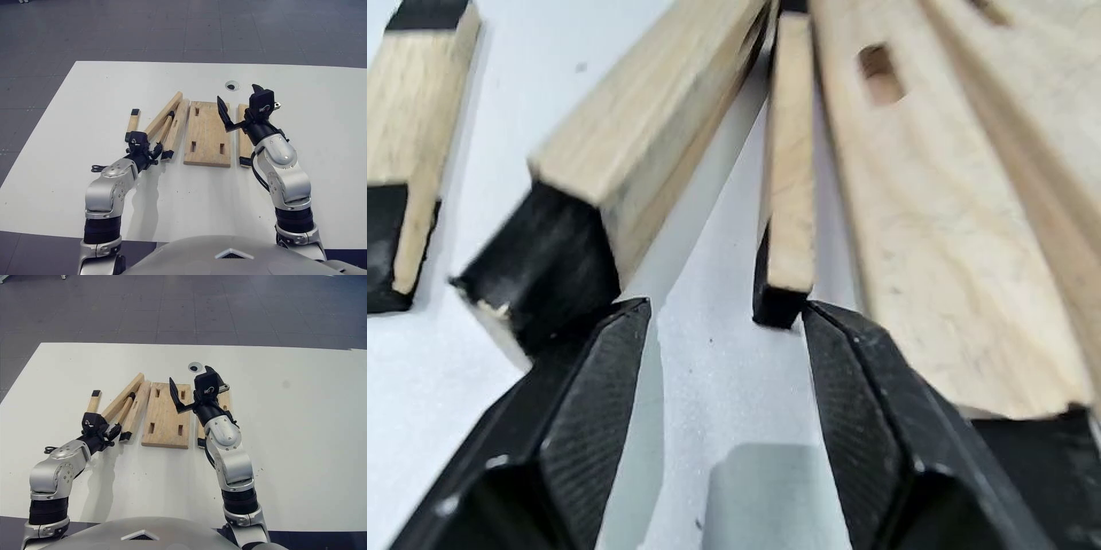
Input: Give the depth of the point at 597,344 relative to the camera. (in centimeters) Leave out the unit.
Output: 6.9
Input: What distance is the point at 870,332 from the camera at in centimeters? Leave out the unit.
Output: 7.1
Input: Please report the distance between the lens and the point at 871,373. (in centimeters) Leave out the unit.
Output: 6.1
